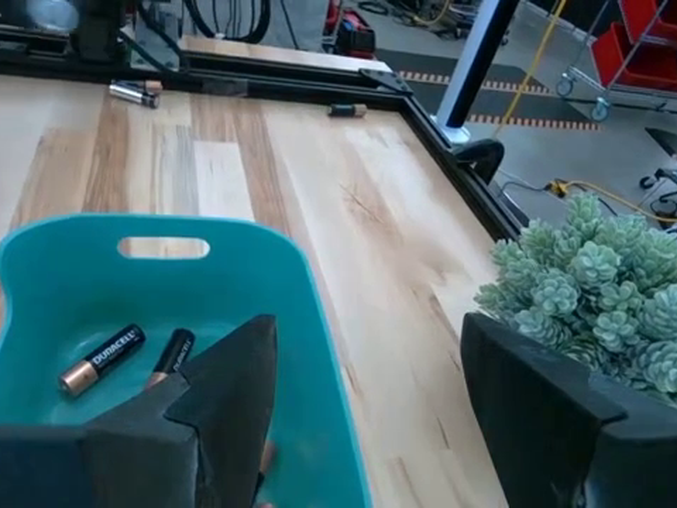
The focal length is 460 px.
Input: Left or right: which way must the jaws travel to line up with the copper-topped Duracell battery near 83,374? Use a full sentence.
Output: In this image, the copper-topped Duracell battery near 83,374 sits on the gripper's left.
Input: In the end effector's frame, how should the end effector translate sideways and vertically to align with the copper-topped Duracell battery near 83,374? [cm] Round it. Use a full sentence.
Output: Aligning the claw with the copper-topped Duracell battery near 83,374 in the tool frame takes 14 centimetres left and 8 centimetres down.
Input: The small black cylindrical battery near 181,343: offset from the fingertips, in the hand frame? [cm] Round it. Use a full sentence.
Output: Relative to the gripper's fingertips, the small black cylindrical battery near 181,343 is positioned 9 centimetres left, 8 centimetres down and 13 centimetres forward.
